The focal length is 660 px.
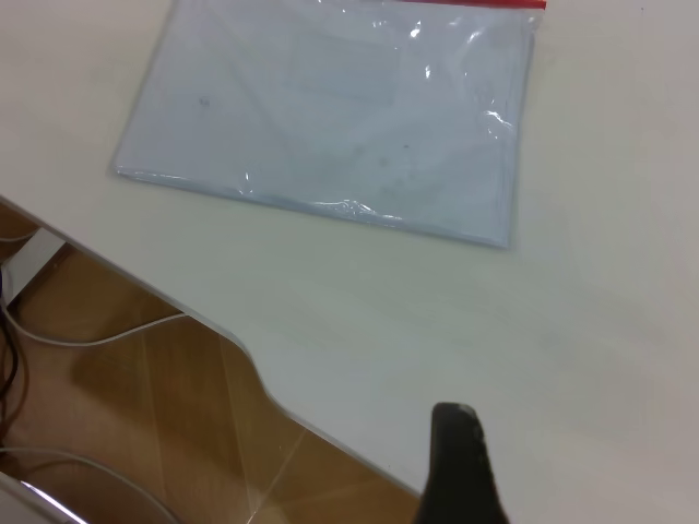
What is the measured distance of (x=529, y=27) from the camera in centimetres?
59.8

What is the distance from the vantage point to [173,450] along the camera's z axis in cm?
120.6

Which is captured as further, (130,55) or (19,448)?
(19,448)

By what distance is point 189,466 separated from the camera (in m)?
1.196

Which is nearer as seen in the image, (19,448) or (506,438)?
(506,438)

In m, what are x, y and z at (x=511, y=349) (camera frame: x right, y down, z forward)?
(0.120, 0.059, 0.475)

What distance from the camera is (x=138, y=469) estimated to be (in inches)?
46.82

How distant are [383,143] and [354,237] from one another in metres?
0.090

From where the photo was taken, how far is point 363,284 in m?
0.490

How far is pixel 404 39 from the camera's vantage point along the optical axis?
23.08 inches

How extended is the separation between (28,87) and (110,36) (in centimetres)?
8.1

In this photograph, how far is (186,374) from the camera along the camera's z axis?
4.147 ft

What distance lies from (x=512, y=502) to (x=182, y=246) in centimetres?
29.1

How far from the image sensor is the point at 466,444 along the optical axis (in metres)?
0.106

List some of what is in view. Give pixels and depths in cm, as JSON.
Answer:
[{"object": "bag", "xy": [340, 110], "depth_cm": 55.3}]

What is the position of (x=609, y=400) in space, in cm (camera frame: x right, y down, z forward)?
(18.4, 9.2, 46.3)

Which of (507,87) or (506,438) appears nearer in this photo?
(506,438)

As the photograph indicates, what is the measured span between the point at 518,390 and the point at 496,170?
7.06 inches
